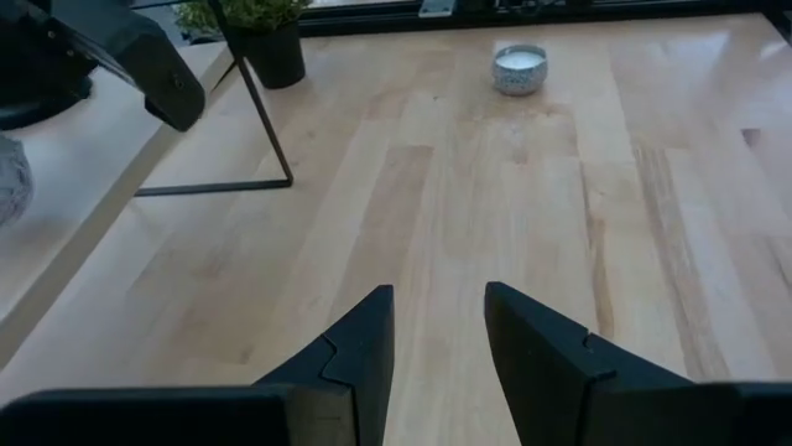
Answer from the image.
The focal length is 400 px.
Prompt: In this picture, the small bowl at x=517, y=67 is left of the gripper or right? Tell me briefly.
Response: Right.

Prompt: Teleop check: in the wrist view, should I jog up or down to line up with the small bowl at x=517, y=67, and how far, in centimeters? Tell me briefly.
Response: Should be 7.1 centimeters up.

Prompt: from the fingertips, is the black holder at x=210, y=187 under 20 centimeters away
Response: Nope

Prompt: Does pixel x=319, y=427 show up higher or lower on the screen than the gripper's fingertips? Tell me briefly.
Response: Pixel x=319, y=427 is lower in the photo.

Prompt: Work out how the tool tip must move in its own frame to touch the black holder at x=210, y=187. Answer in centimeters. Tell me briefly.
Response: You'd move 21.1 centimeters left, 5.0 centimeters down and 31.6 centimeters forward.

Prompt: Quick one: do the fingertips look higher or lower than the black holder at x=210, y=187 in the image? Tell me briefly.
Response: The fingertips are lower in the image.

